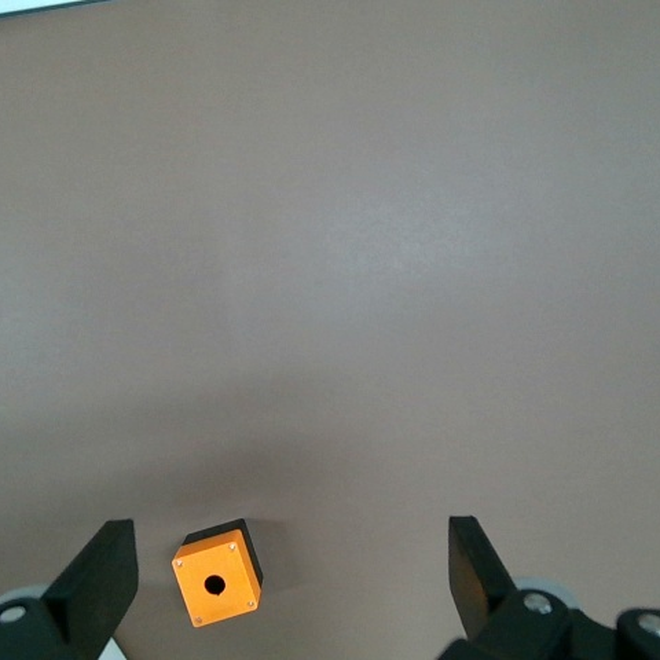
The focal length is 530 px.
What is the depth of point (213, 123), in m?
0.59
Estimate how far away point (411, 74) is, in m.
0.59
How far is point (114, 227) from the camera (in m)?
0.59
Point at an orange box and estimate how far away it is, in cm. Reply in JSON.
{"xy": [216, 567], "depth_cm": 55.8}
